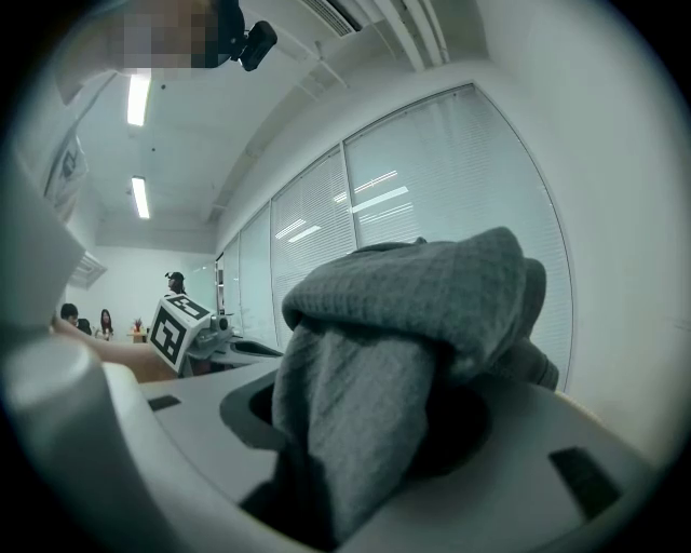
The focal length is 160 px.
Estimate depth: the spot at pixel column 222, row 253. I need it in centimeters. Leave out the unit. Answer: 309.0
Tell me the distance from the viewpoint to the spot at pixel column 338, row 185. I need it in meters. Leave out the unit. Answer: 1.137
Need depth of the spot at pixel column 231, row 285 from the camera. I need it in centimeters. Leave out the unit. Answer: 251.5
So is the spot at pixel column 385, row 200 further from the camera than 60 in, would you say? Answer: Nope.
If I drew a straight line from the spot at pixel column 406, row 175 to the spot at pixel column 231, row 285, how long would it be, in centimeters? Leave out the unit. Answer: 301.9
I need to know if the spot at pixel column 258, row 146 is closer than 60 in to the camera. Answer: Nope.
